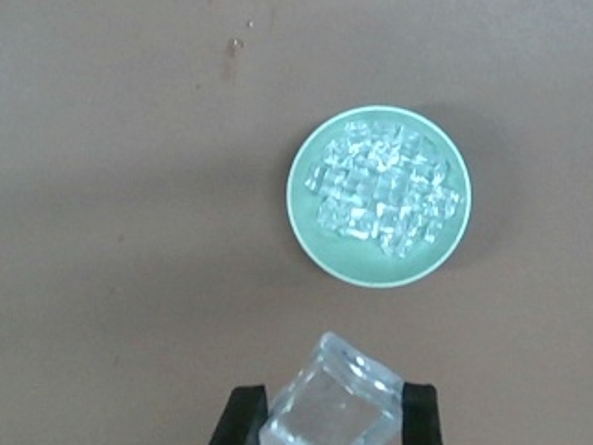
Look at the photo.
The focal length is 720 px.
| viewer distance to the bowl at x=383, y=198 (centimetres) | 54.6 |
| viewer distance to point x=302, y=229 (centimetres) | 54.1 |
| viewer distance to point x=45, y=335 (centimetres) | 64.3 |
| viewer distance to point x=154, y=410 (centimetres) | 64.3 |
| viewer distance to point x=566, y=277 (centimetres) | 56.3 |
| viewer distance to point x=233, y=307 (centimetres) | 61.2 |
